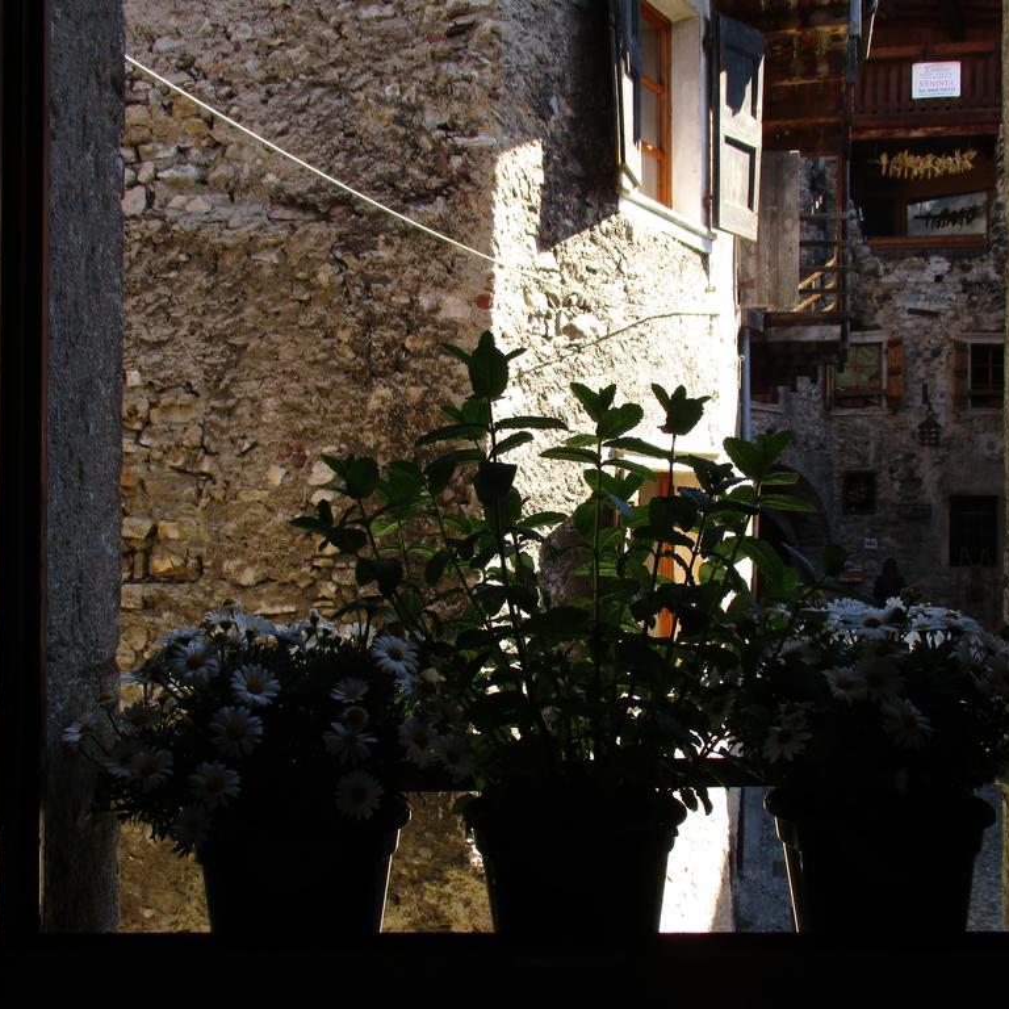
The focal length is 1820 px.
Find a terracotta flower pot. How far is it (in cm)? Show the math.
Location: (880, 858)
Edge pixels: (786, 858), (974, 861)
Size in pixels = sqrt((974 - 786)**2 + (861 - 858)**2) = 188 px
True size ~ 14.8 cm
Distance from the camera = focal length * true size / size in pixels = 1820 * 14.8 / 188 = 143.3 cm
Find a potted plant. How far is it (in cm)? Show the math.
Location: (561, 635)
Edge pixels: (489, 333), (610, 930)
Size in pixels = sqrt((610 - 489)**2 + (930 - 333)**2) = 609 px
True size ~ 48.8 cm
Distance from the camera = focal length * true size / size in pixels = 1820 * 48.8 / 609 = 145.8 cm
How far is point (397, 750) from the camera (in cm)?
145.5
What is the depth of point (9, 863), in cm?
139.5
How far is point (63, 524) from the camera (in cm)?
144.8
